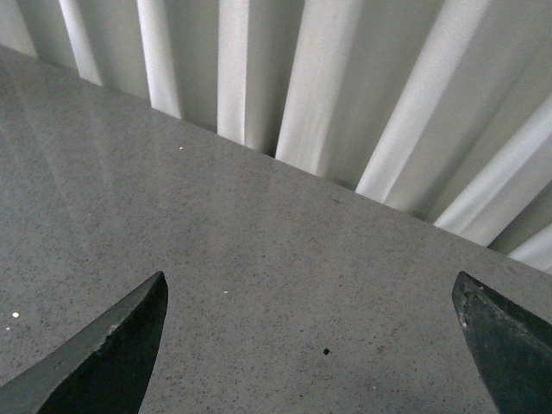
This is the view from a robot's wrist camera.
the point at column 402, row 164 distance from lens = 19.4 inches
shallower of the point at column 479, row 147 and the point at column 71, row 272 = The point at column 71, row 272
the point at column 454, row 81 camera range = 15.4 inches
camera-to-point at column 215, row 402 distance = 12.5 inches
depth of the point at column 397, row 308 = 16.7 inches
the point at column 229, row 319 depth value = 14.9 inches
